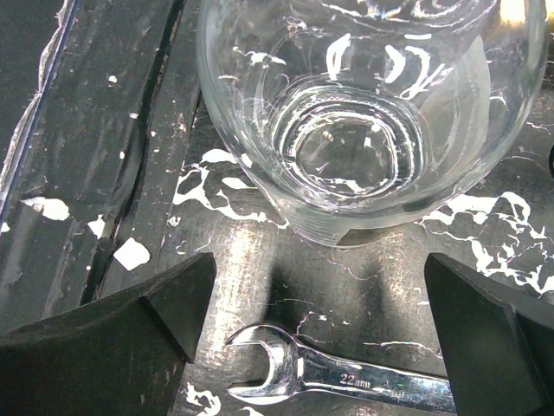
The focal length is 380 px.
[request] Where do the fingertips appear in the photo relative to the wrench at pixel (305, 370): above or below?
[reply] above
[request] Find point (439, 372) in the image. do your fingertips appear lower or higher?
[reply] higher
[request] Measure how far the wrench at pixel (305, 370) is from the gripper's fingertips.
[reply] 91 mm
